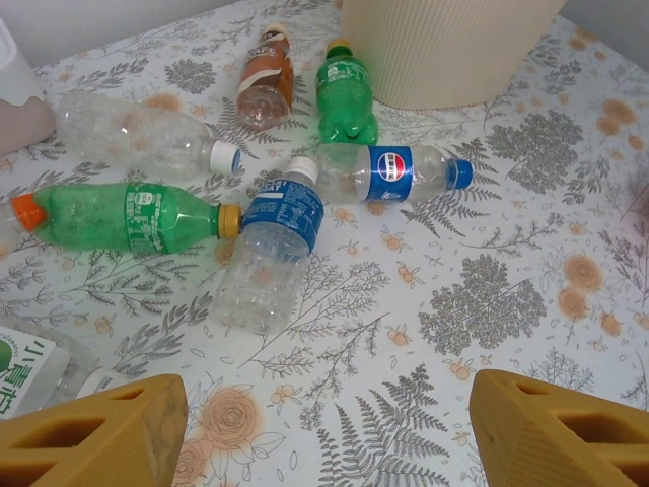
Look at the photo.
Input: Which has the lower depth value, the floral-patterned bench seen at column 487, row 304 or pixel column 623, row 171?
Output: the floral-patterned bench seen at column 487, row 304
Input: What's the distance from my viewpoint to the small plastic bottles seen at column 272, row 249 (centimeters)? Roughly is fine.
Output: about 31 centimeters
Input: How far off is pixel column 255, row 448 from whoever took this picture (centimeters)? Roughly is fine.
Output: about 30 centimeters
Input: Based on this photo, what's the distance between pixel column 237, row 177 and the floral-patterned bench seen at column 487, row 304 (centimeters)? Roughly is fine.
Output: about 28 centimeters
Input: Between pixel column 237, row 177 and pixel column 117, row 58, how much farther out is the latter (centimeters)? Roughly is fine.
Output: about 6 centimeters
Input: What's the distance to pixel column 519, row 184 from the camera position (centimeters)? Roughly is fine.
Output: about 45 centimeters
